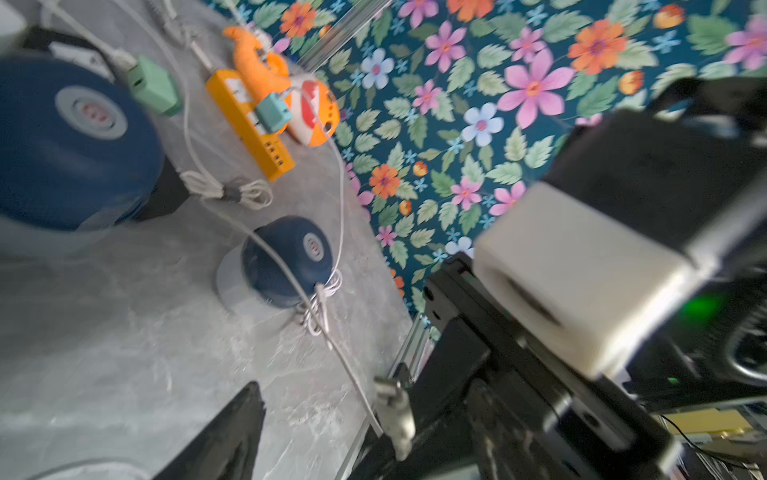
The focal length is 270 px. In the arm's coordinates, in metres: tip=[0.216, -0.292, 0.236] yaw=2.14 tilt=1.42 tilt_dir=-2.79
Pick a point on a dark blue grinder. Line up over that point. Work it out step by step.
Dark blue grinder: at (74, 137)
Going straight down, the gripper lands at: (370, 393)
Gap right in the picture ≈ -0.128 m
Gap up in the picture ≈ 0.104 m
Picture right, in the arm's axes = (cos(yaw), sin(yaw)) = (cos(2.14), sin(2.14)) = (-0.539, 0.842)
Picture up, in the arm's axes = (-sin(yaw), cos(yaw)) = (-0.842, -0.539)
Move = gap right × picture right + gap up × picture up = -0.128 × (-0.539, 0.842) + 0.104 × (-0.842, -0.539) = (-0.019, -0.164) m
New position = tip + move = (0.216, -0.292) + (-0.019, -0.164) = (0.197, -0.456) m
Distance to move = √((-0.019)² + (-0.164)²) = 0.165 m
Lined up to begin with (within 0.02 m)? 0.165 ≥ 0.02, so no
